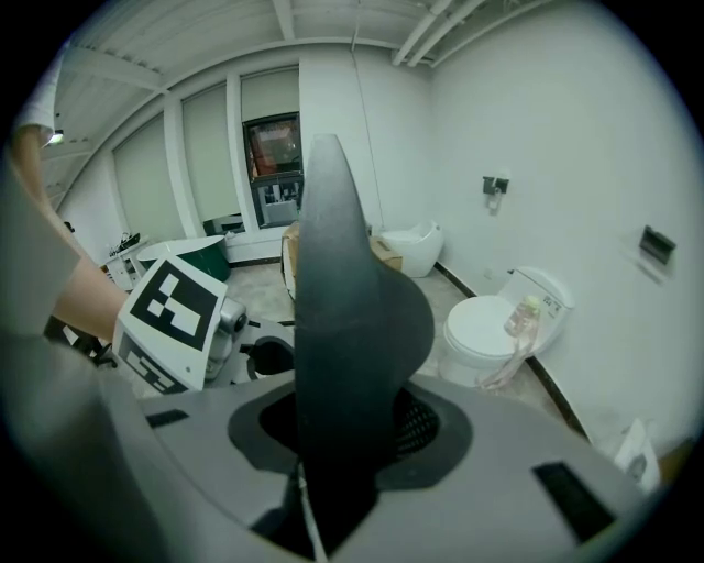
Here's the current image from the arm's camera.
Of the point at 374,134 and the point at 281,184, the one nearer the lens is the point at 374,134.
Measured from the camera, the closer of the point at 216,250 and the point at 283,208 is the point at 216,250.
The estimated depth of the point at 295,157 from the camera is 1.70 m.
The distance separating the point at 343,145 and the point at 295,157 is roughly 0.63 m.
